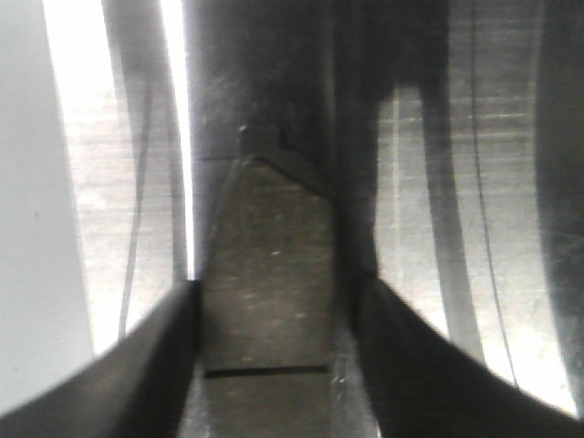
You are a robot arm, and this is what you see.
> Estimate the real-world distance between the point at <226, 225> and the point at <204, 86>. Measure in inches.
Approximately 1.4 inches
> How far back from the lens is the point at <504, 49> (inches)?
Approximately 4.5 inches
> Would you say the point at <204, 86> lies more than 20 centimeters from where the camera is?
No
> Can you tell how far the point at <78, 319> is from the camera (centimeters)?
Approximately 14.1 centimeters
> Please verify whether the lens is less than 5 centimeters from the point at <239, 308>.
No
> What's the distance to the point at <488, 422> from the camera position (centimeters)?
Approximately 6.5 centimeters
